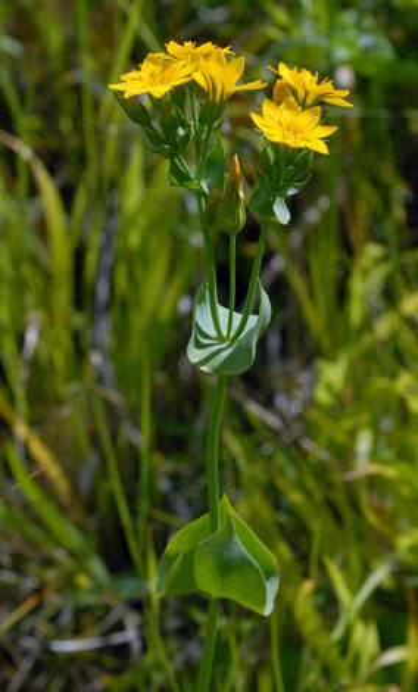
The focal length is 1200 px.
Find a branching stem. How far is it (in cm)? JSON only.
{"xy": [252, 281], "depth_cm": 20.6}
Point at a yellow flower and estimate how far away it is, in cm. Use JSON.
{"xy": [293, 125], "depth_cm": 19.7}
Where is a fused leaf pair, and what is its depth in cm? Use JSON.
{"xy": [220, 563], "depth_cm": 21.0}
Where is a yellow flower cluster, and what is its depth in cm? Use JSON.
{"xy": [186, 71], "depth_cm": 19.2}
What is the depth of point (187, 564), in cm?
21.7
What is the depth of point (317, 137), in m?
0.197
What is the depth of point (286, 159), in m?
0.202
